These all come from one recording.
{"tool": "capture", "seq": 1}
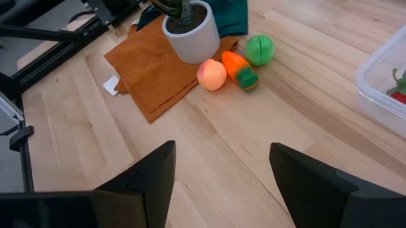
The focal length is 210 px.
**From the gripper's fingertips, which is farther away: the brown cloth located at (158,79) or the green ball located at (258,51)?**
brown cloth

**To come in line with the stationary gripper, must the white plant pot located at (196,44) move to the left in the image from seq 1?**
no

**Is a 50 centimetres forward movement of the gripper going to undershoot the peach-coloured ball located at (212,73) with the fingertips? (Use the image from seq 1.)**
no

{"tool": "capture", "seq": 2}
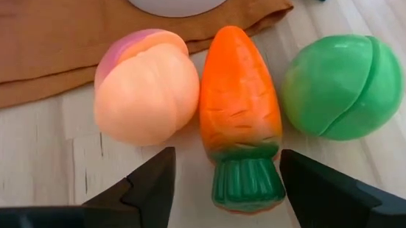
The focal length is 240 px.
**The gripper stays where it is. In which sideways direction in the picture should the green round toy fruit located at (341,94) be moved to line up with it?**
left

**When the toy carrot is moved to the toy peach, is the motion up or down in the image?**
up

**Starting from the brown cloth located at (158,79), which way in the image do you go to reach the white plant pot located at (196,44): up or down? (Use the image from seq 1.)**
up

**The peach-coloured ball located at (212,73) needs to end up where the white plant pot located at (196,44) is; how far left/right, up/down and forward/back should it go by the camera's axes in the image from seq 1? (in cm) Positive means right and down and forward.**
[-2.6, -6.0, +3.3]

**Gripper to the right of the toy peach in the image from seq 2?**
yes

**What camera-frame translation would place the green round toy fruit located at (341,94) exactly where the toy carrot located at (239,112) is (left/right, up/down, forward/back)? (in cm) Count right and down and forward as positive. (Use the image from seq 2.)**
[-4.0, +0.7, +0.5]

